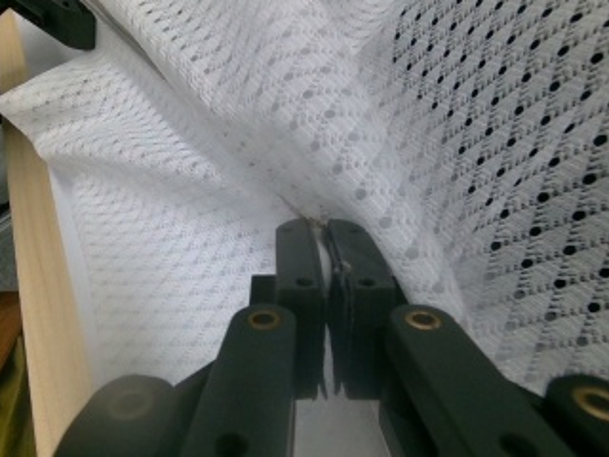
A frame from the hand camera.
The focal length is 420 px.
(1) The spot at pixel (147,347) closer than the spot at pixel (423,263)? Answer in JSON.
Solution: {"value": false}
(2) How far does the spot at pixel (86,370) lie from the point of view of this shot? In cm, please. A rough figure will do. Answer in JSON.
Solution: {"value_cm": 17}
(3) How much farther than the spot at pixel (50,98) is the spot at pixel (0,229) from the camera? In cm, please. A rough figure will do. Answer in JSON.
Solution: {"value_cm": 98}
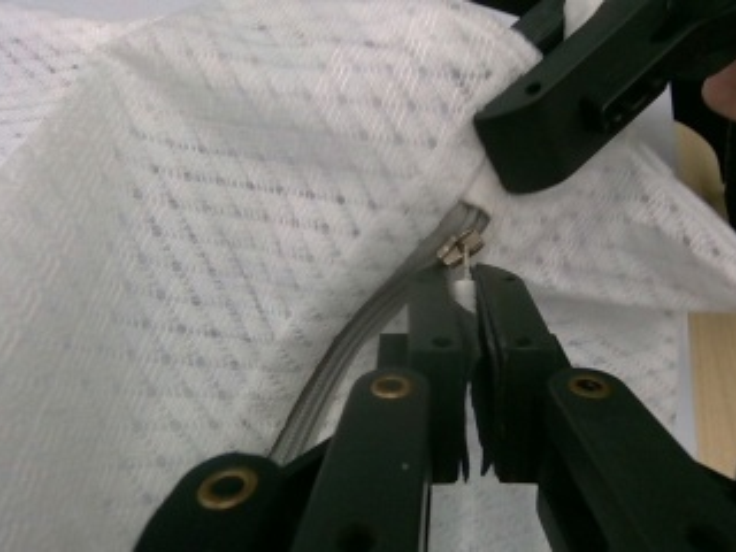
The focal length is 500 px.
(4) The spot at pixel (707,431) closer than the spot at pixel (295,396)? Answer in JSON.
Solution: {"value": false}
(5) How far does the spot at pixel (520,433) lie from the point of view of this shot? In cm, please. A rough figure will do. Answer in JSON.
Solution: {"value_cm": 7}
(6) How much farther than the spot at pixel (304,330) is the spot at pixel (661,134) from the camera? In cm, please. A rough figure will do. Answer in JSON.
Solution: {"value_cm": 12}
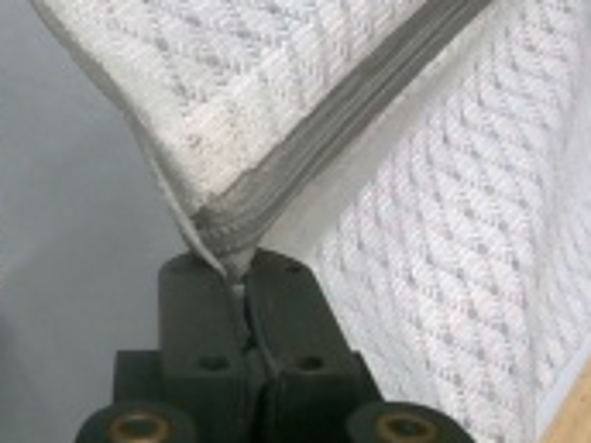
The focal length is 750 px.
(7) The spot at pixel (589,77) closer than the spot at pixel (530,338)? Answer in JSON.
Solution: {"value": false}
(8) How far does the spot at pixel (451,362) lie from the point of view of this shot? In cm, please. A rough figure will do. Answer in JSON.
Solution: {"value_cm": 14}
(9) How much farther than the spot at pixel (551,410) is the spot at pixel (572,145) from the camera? In cm, please. A rough figure will do. Answer in JSON.
Solution: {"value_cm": 3}
